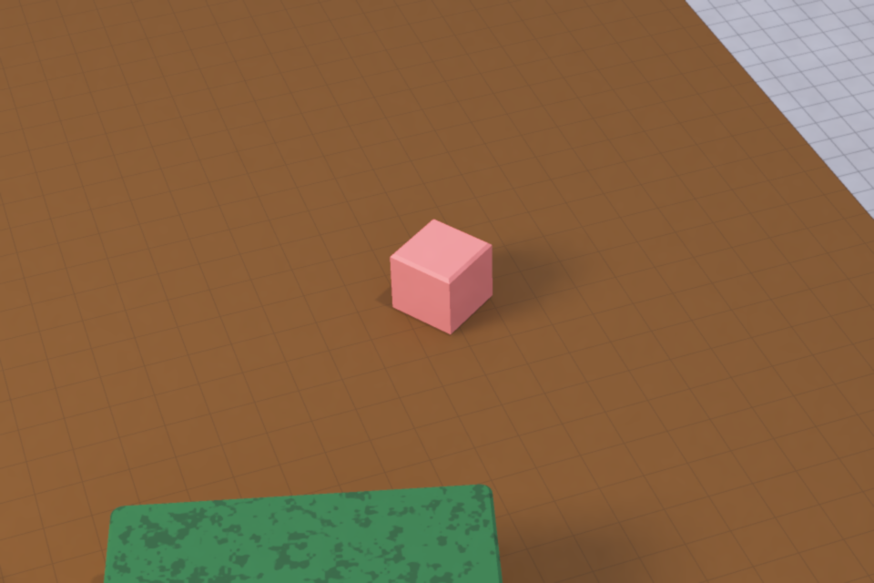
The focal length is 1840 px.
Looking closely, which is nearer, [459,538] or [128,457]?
[459,538]

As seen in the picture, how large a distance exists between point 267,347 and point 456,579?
0.147 metres

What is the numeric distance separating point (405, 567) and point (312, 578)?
2.5 cm

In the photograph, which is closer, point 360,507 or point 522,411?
point 360,507

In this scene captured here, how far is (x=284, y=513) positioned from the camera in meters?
0.504

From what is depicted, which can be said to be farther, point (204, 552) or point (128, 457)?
point (128, 457)

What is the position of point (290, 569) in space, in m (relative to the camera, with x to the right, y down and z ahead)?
(-0.039, 0.074, 0.489)

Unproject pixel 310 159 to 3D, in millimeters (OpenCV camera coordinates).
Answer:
(-47, -49, 682)

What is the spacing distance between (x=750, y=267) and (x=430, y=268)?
0.115m

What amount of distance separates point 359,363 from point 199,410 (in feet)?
0.177

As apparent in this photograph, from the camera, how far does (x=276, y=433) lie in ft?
1.888

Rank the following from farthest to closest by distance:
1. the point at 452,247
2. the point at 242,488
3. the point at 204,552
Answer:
the point at 452,247 → the point at 242,488 → the point at 204,552

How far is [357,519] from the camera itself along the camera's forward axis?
19.76 inches

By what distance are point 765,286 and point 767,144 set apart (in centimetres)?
8.1

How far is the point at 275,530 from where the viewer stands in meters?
0.500

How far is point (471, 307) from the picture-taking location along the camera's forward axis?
61.1 cm

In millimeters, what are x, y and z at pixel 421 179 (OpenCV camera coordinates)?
(-6, -41, 671)

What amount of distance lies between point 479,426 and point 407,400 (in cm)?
2.6

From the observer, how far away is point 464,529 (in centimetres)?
49.8

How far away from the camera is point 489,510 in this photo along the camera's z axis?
0.503 m

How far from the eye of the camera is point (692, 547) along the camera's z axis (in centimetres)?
53.6

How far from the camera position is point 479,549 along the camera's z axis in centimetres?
49.3

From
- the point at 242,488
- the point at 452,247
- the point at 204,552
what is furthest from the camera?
the point at 452,247
